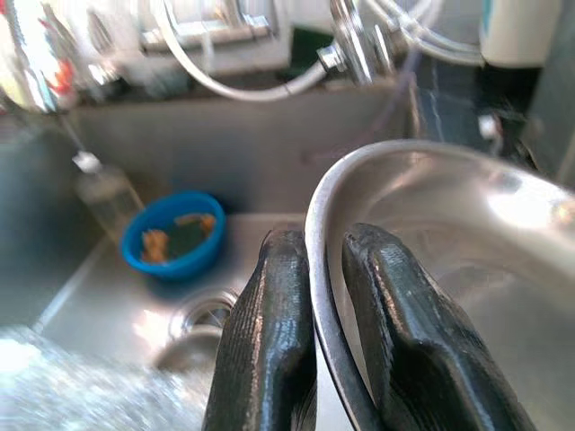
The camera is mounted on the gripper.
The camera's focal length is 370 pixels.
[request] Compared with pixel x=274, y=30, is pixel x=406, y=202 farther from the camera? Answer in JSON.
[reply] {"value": false}
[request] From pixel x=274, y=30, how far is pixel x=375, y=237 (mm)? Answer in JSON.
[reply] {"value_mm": 435}
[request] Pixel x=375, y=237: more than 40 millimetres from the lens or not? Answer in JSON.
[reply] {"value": true}
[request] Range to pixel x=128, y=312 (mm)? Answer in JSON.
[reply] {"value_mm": 538}
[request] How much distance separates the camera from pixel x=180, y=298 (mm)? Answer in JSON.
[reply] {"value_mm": 545}
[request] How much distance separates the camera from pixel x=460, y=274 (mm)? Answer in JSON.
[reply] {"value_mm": 171}
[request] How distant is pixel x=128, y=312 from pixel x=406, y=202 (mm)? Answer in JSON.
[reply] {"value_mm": 498}
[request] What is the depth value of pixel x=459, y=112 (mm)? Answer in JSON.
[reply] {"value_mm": 337}
